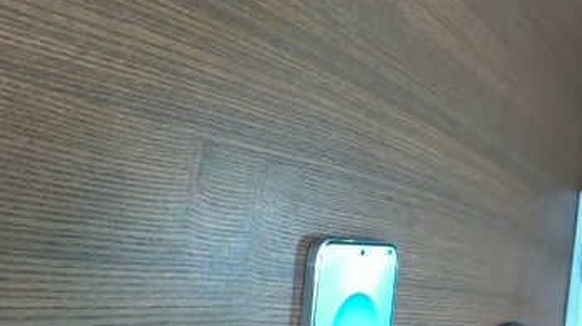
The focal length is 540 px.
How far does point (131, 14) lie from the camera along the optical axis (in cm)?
18.0

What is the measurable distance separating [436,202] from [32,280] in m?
0.264

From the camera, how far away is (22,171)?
0.496 feet

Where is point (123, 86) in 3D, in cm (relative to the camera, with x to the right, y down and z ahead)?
(-5.7, -2.6, 17.8)

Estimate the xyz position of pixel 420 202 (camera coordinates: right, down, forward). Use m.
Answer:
(0.077, 0.025, 0.337)

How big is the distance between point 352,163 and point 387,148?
0.113ft

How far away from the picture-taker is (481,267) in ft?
1.354

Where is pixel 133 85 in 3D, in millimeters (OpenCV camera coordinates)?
(-54, -27, 181)

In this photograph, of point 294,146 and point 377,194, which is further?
point 377,194

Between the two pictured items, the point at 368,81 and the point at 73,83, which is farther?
the point at 368,81

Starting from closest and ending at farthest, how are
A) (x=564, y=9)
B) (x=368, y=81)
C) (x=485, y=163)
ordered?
(x=368, y=81) → (x=485, y=163) → (x=564, y=9)

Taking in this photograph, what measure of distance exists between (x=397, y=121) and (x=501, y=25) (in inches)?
6.83

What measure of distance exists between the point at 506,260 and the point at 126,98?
0.369m

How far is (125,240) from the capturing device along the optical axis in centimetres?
17.8

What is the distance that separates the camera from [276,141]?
0.777 feet

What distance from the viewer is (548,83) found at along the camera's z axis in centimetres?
51.9

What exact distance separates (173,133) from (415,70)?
18.4 cm

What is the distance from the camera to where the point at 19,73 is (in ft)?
0.494

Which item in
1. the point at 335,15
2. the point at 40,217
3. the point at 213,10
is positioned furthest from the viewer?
the point at 335,15

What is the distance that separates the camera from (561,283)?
56.7 centimetres

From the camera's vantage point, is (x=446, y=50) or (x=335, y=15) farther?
(x=446, y=50)

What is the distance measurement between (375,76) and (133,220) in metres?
0.167

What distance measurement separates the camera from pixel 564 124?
562 millimetres
